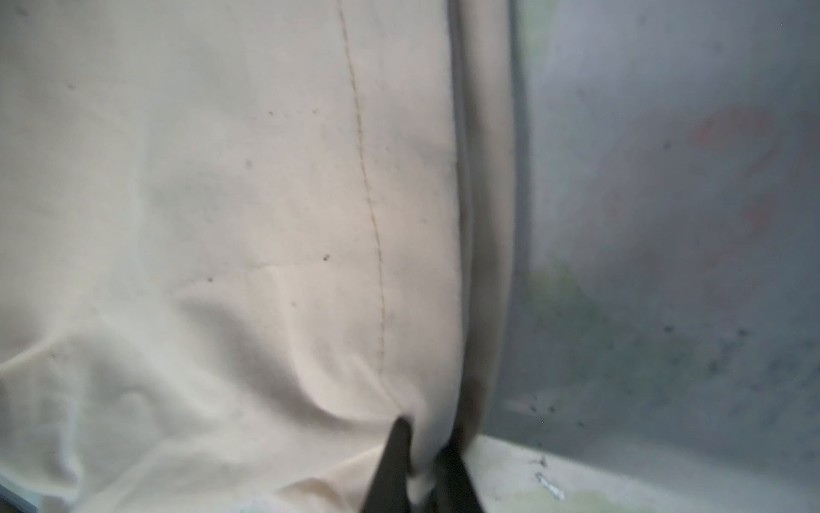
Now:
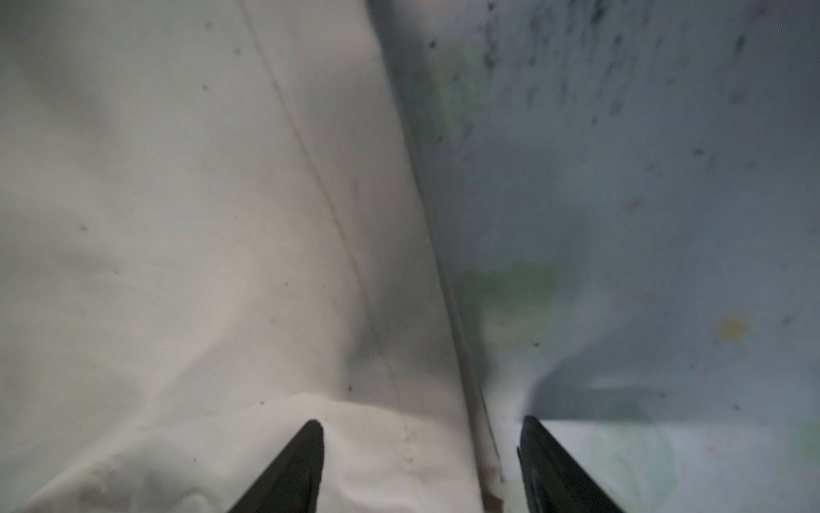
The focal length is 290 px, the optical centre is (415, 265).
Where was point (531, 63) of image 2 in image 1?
[756, 389]
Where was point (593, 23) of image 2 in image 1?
out of view
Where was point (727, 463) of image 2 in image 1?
out of view
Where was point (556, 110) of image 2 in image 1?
[757, 430]
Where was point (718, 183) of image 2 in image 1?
out of view
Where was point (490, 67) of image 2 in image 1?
[717, 372]
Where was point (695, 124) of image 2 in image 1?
out of view
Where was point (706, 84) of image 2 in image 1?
out of view
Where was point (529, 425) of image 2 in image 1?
on the gripper
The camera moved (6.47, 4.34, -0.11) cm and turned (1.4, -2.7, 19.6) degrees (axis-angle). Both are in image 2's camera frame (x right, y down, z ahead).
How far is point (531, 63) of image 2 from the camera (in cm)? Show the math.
Match in image 1: (756, 389)
Lens distortion: small, but non-square pixels can throw off triangulation
Depth by eye ≈ 6.7 cm
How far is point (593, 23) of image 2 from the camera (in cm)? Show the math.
Match in image 1: out of view, so can't triangulate
Depth by eye ≈ 6.2 cm
